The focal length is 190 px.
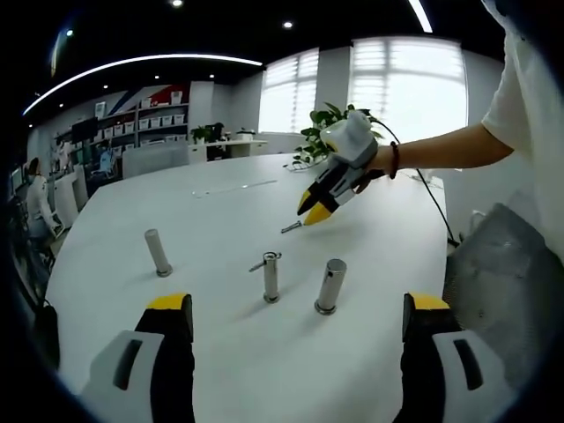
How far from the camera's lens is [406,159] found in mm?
266

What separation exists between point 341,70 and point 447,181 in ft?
7.33

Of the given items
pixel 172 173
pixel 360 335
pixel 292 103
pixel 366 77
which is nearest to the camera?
pixel 360 335

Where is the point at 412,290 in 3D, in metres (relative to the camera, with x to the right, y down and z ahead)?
(0.168, 0.108, 0.211)

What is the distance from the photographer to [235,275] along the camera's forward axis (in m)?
0.23

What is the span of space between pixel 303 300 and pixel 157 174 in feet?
2.99

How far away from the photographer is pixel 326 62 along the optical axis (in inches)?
91.26

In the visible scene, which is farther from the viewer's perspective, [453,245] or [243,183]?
[453,245]

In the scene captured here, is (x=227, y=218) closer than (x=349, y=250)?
No

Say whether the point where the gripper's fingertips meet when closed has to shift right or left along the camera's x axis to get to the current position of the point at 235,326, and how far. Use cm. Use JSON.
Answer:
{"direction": "left", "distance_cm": 6.4}

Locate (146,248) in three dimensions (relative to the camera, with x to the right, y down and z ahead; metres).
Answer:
(-0.259, 0.058, 0.244)

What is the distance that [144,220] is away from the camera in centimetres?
32.4

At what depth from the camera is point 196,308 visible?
0.17 meters

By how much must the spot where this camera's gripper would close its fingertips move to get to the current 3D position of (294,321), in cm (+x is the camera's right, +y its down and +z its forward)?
(-0.4, 5.3, 5.8)

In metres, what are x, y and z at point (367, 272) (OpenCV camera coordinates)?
(0.107, 0.085, 0.249)

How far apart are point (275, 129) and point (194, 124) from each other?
2502 mm

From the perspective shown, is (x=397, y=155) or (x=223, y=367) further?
(x=397, y=155)

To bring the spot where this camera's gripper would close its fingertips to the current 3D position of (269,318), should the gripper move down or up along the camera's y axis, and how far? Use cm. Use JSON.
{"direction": "down", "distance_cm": 5.1}

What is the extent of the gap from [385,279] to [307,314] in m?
0.13

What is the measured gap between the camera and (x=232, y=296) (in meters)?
0.20

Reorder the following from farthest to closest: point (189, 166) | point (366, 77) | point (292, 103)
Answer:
point (292, 103) → point (366, 77) → point (189, 166)

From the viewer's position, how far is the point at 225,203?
444mm

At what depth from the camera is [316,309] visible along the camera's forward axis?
0.614 feet

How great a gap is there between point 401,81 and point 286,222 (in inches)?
103.88

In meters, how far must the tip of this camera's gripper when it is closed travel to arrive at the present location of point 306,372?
0.08

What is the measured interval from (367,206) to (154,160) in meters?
1.07

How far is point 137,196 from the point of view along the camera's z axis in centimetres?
45.6
